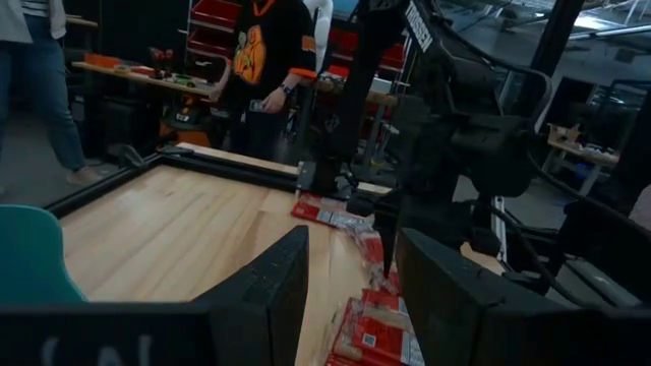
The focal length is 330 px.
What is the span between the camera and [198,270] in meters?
0.41

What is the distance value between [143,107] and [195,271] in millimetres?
2771

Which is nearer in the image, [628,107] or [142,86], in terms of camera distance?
[142,86]

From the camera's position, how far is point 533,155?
0.964ft

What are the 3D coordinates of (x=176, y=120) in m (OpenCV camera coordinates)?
(-1.269, -0.555, 2.752)

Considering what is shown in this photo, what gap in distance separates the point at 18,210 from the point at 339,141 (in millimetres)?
497

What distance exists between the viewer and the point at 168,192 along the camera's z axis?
590 mm

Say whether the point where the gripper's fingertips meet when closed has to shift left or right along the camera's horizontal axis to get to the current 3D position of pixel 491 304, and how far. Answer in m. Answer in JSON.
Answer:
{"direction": "right", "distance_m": 0.019}

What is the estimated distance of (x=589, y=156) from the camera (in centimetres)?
375.5

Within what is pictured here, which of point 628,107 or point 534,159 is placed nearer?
point 534,159

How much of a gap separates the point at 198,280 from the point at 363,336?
8.09 inches

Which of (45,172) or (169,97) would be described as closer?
(45,172)

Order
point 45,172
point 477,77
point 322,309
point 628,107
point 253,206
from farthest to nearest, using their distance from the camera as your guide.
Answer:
point 628,107
point 45,172
point 253,206
point 322,309
point 477,77

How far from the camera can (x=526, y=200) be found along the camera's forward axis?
3.64 meters

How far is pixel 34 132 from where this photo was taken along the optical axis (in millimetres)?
2864

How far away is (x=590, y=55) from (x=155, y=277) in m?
5.99

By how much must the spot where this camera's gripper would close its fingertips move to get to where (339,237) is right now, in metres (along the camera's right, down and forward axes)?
(0.010, 0.069, 0.464)

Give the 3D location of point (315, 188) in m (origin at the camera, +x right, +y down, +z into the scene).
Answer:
(-0.026, 0.004, 0.709)

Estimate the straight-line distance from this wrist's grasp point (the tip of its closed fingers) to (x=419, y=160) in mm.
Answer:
267

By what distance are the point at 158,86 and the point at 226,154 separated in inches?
94.75

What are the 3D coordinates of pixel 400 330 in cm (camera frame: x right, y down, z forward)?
(7.7, 15.4, 35.0)

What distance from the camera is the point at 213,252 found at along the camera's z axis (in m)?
0.46

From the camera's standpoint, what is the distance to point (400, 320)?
1.198 ft

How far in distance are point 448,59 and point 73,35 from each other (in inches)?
153.79

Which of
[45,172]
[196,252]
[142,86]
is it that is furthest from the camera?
[142,86]

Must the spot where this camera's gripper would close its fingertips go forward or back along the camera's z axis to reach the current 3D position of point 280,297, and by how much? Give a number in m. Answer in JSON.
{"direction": "back", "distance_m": 0.045}

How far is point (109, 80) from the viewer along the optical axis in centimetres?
272.9
